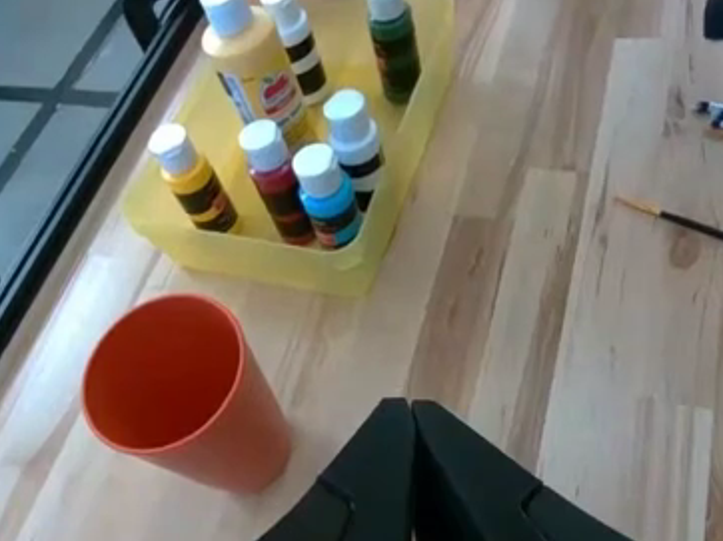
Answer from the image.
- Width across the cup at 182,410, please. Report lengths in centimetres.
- 11.2 cm
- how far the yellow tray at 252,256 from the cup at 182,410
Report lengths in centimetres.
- 11.8 cm
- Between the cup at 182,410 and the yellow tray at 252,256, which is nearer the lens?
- the cup
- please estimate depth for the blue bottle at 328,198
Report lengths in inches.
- 15.8 in
